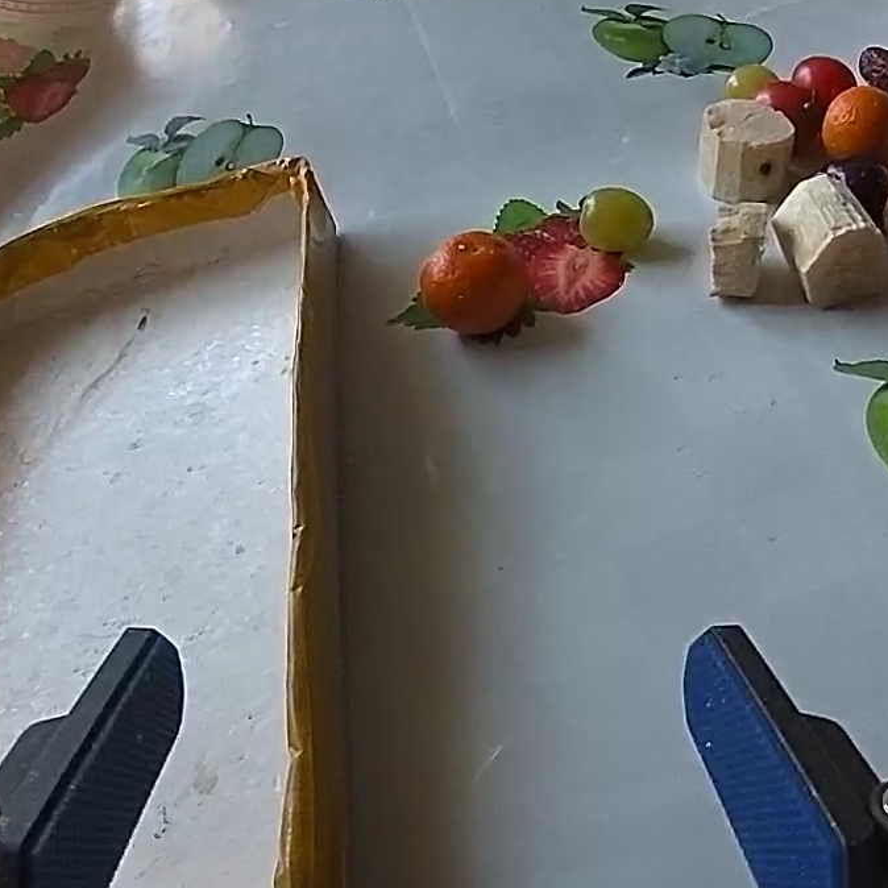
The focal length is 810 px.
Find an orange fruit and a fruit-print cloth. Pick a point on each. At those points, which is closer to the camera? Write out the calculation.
Orange fruit: pixel (474, 287), depth ≈ 25.6 cm
Fruit-print cloth: pixel (621, 478), depth ≈ 22.0 cm
Depths: 22.0 < 25.6
Closer: fruit-print cloth
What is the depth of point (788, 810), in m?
0.076
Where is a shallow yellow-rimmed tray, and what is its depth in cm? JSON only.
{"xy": [94, 443], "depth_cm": 28.9}
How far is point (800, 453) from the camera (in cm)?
20.6
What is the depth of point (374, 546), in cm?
22.8
